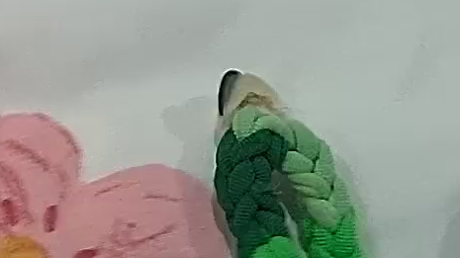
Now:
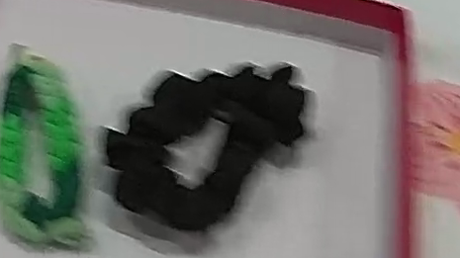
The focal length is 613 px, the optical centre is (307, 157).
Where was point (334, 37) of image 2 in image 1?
out of view
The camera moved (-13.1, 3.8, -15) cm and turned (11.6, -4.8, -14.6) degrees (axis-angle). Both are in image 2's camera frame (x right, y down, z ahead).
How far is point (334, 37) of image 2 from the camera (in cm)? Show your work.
In image 1: out of view, so can't triangulate
Depth by eye ≈ 28.7 cm
